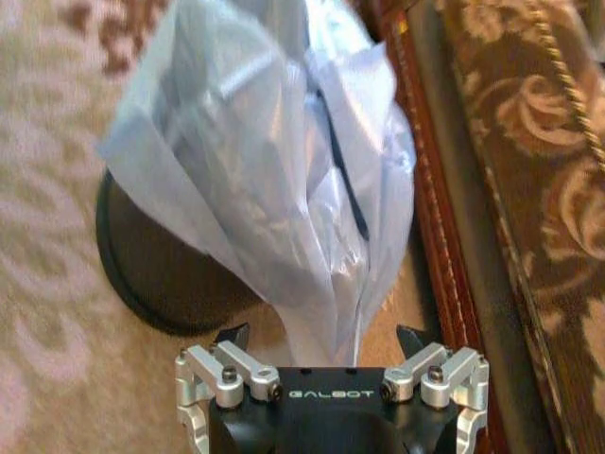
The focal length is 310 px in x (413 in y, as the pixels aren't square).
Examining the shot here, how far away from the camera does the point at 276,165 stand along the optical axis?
7.58 inches

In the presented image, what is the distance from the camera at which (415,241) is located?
0.885 m

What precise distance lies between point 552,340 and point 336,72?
21.56 inches

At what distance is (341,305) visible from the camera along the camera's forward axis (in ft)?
0.794

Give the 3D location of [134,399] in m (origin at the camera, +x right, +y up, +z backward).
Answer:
(-0.193, -0.140, -0.343)

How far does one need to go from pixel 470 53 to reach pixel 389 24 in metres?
0.312

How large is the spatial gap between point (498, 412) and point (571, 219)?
13.02 inches

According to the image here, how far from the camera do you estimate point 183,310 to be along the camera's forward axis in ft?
1.154

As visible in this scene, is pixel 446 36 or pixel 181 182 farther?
pixel 446 36

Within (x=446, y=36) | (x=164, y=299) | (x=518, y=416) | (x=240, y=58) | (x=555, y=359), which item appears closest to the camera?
(x=240, y=58)

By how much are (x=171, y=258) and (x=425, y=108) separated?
0.734 m

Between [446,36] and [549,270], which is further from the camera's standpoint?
[446,36]

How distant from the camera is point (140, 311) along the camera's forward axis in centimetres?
35.8

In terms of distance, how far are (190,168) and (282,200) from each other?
61 millimetres

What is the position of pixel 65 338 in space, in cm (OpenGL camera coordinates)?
(-24.8, -8.1, -31.4)

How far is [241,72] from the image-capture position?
0.598 feet

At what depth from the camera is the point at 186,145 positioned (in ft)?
0.636

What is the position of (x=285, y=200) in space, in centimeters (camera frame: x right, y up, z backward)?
(-1.3, 1.6, -19.9)

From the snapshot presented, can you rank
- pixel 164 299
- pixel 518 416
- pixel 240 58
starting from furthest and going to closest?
pixel 518 416 → pixel 164 299 → pixel 240 58

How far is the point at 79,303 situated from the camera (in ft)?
1.081

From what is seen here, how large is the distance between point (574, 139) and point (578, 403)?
1.117ft

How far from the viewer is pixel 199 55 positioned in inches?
7.24

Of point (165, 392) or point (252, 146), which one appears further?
point (165, 392)
